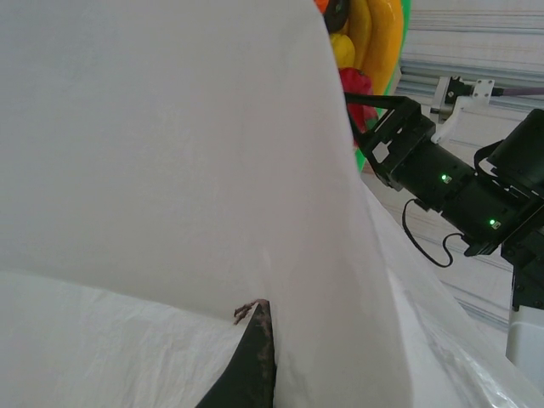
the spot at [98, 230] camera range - 20.9 cm
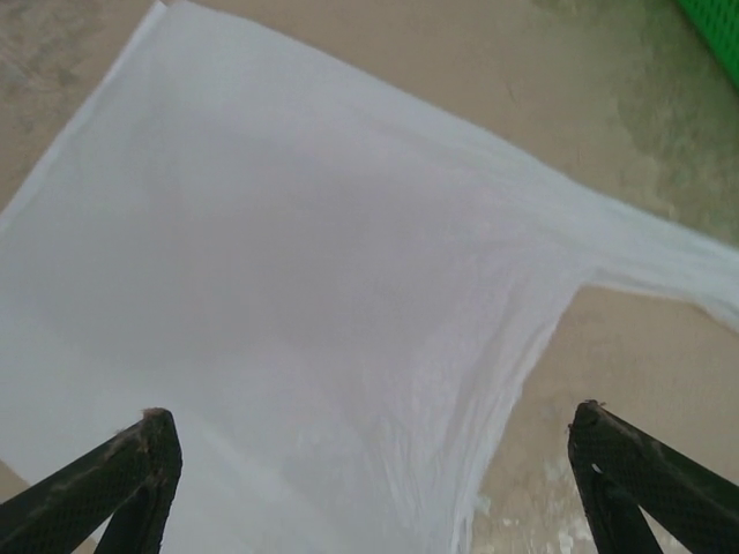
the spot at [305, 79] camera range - 33.5 cm
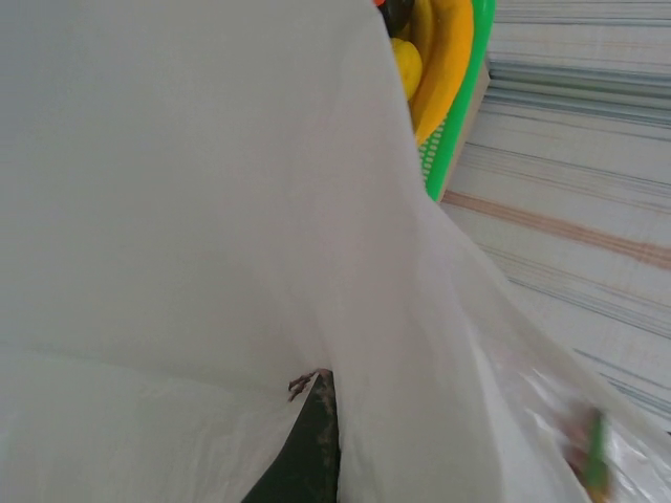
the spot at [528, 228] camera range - 76.4 cm
